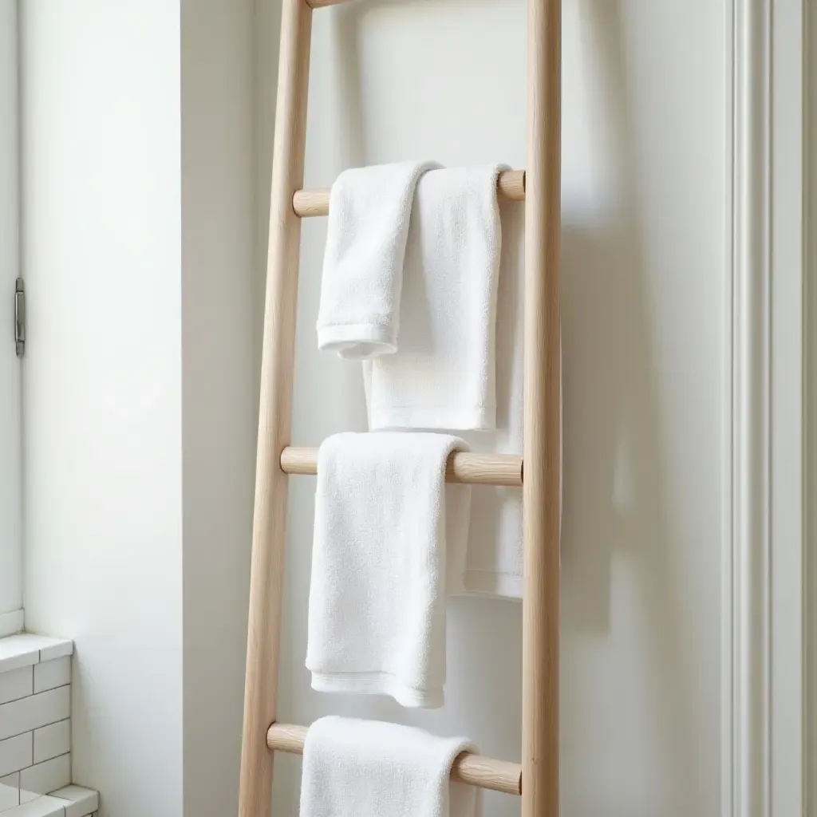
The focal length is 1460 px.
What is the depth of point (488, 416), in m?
1.997
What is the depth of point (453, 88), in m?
2.162
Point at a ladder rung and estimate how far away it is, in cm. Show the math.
Position in the image: (460, 767)
Edges: (266, 733), (521, 779)
Apparent size = √((521 − 266)² + (779 − 733)²) = 259 px
Physical size ≈ 34.7 cm
Depth = focal length × physical size / apparent size = 1460 × 34.7 / 259 = 195.6 cm
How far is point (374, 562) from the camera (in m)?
2.046
